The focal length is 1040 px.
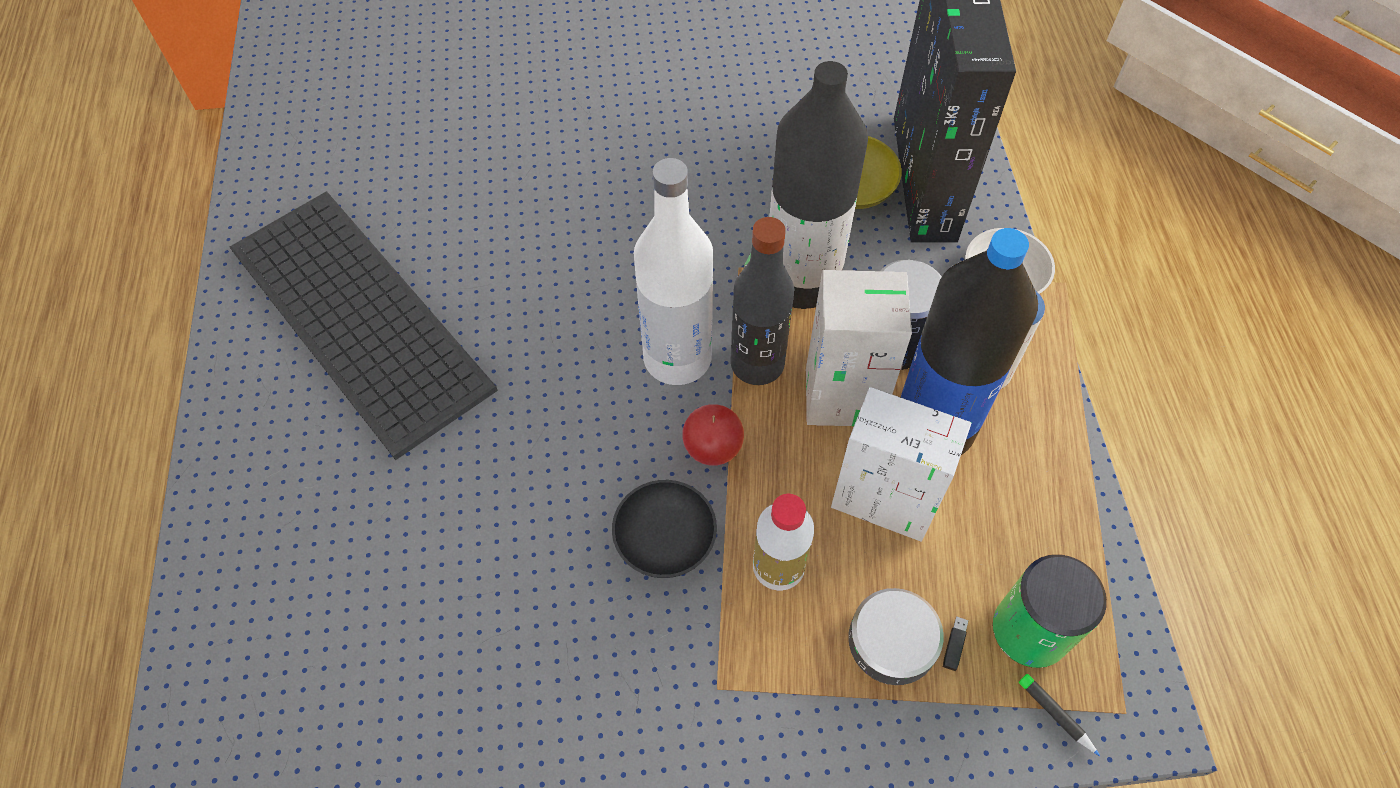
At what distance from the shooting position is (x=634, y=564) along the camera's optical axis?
101.9 centimetres

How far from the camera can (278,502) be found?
1.074 m

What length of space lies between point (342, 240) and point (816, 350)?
1.911 feet

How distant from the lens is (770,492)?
42.36 inches

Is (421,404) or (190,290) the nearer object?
(421,404)

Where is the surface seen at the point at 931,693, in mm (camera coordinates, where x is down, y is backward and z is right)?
(279, -974, 216)

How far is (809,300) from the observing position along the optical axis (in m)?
1.175

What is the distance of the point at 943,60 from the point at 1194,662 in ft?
4.270

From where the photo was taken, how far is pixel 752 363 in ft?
3.614

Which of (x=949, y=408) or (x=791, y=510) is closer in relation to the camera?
(x=791, y=510)

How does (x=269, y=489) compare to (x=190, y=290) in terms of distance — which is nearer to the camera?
(x=269, y=489)

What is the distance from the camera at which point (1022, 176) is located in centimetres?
241.6

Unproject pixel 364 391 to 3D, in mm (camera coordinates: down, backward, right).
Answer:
(-3, -1122, -360)

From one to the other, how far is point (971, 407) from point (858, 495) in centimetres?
13.7

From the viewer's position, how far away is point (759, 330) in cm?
104.5

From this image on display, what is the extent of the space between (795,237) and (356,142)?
1.976ft

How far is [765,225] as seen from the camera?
956 mm
